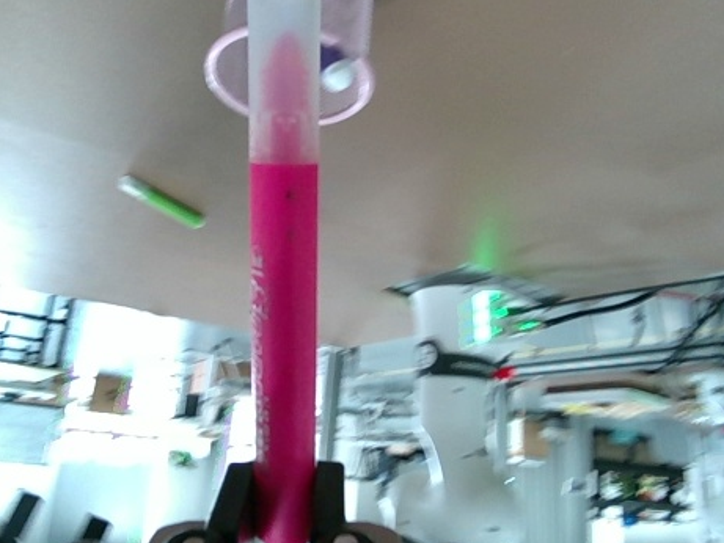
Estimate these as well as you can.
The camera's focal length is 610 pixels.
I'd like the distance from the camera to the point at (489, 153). 579 mm.
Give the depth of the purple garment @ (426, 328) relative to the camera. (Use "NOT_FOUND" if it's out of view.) NOT_FOUND
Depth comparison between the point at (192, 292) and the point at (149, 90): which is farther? The point at (192, 292).
